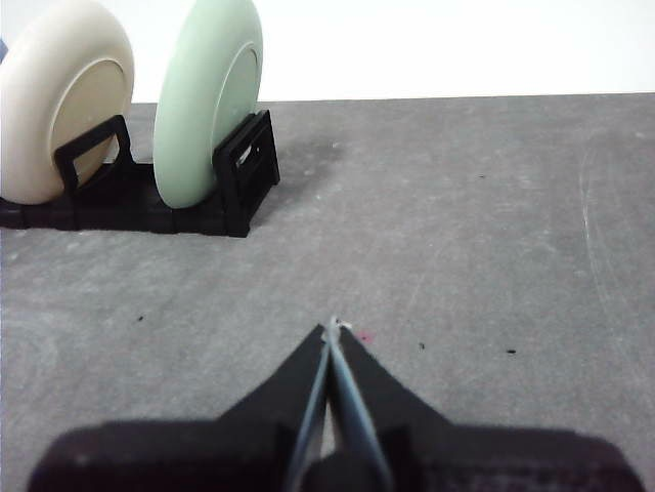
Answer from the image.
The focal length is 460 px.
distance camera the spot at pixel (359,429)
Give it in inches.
Somewhere near 3.4 inches.

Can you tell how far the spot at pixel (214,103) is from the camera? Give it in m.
The depth is 0.347 meters.

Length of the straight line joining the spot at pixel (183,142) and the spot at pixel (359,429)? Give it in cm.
It's about 30.0 centimeters.

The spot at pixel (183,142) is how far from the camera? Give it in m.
Roughly 0.341 meters.

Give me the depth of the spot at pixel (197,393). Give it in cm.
Maybe 26.8 centimeters.

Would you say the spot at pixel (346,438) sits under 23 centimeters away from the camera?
Yes

